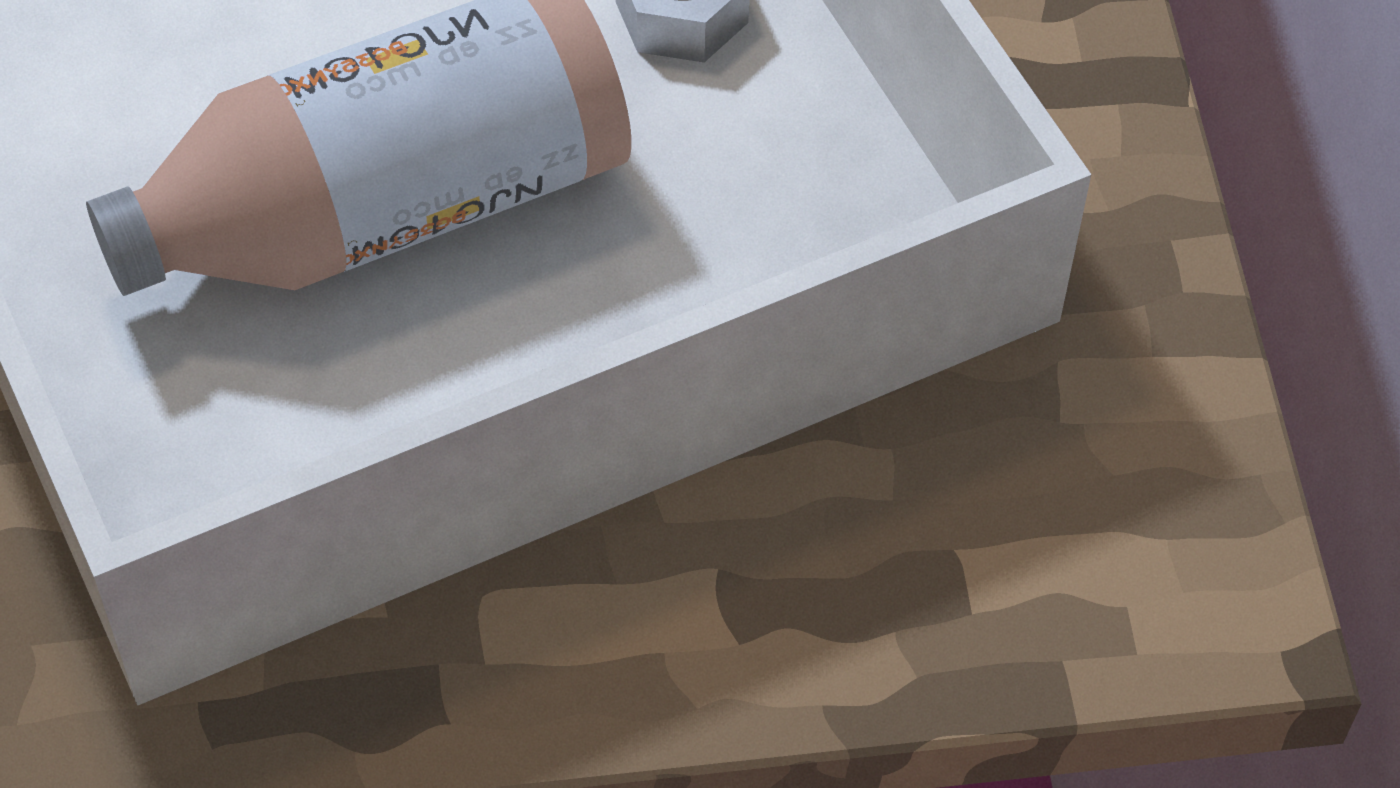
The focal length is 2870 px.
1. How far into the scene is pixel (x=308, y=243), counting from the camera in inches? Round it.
33 in
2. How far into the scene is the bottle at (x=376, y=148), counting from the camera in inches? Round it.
33 in
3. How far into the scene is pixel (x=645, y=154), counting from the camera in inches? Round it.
36 in
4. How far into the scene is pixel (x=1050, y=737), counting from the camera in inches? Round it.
32 in
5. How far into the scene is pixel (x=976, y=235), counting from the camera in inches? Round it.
32 in
